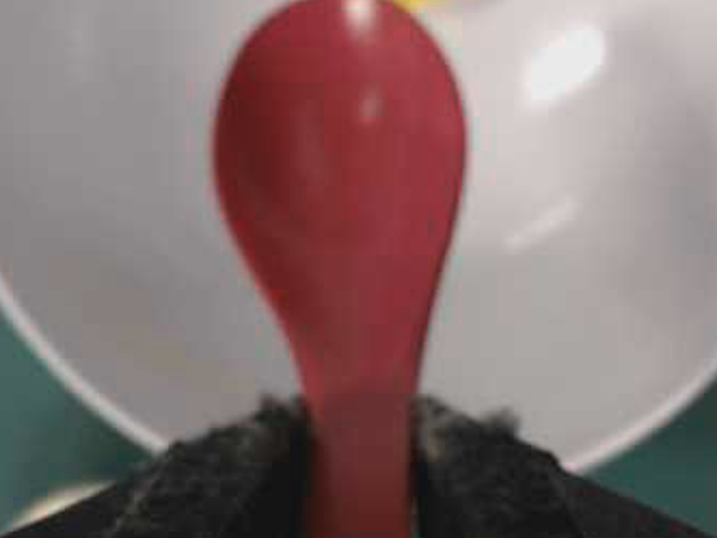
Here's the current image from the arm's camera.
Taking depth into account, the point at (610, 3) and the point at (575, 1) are 0.8 cm apart.
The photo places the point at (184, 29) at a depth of 27.9 cm.
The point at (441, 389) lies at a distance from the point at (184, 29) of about 8.7 cm.
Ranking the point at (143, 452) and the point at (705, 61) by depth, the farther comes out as the point at (143, 452).
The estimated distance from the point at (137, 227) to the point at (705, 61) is 10.9 cm.
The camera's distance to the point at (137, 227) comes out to 26.9 cm.
